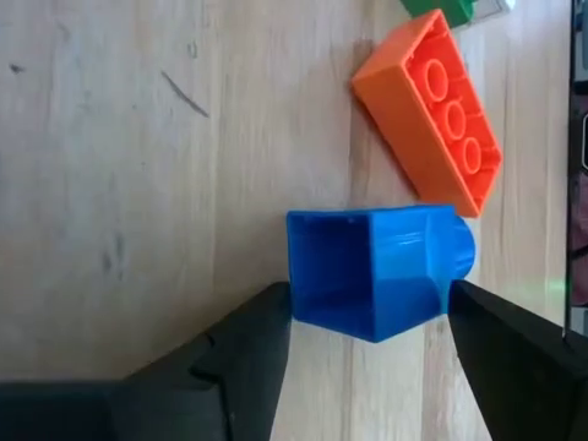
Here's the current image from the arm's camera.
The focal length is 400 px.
In this image, is the blue block at (379, 272) narrower than 7 cm? (yes/no)
=> yes
How much distance separates the camera from the blue block at (379, 272), in cm? Leave out the unit.
=> 9.3
